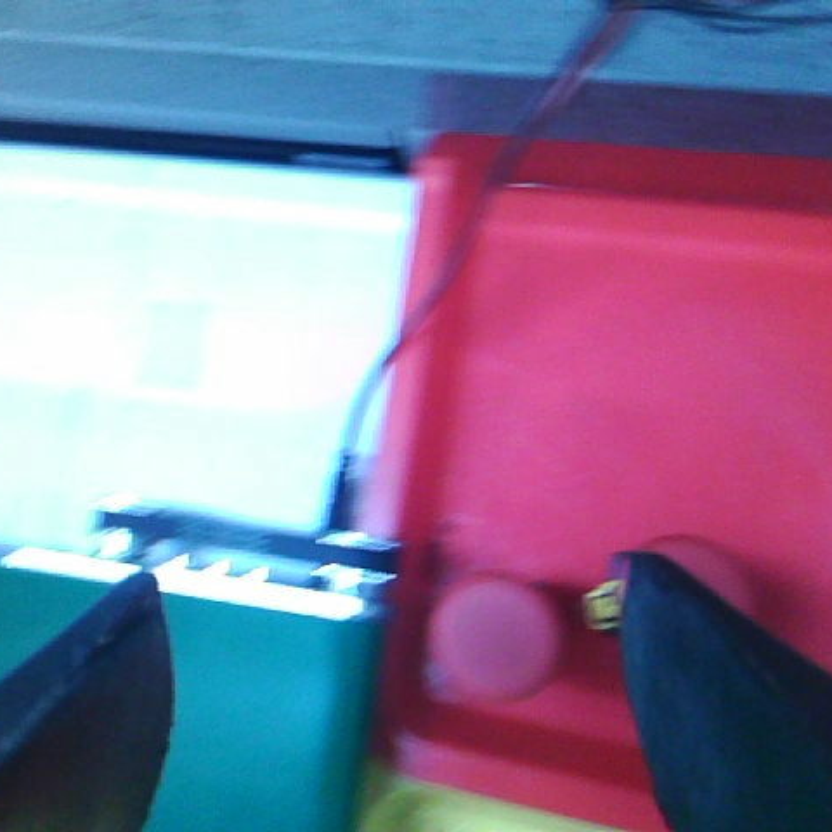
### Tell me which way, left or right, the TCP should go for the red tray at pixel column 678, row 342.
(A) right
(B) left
(A)

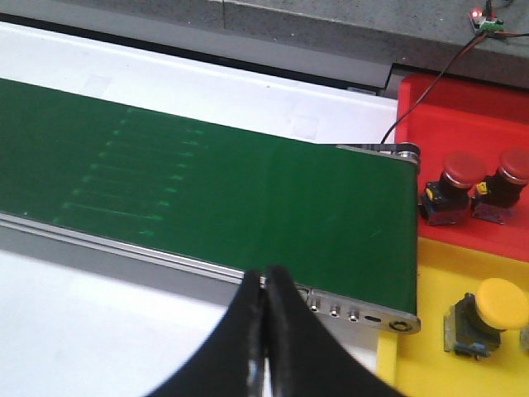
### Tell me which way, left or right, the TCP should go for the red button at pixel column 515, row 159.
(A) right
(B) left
(A)

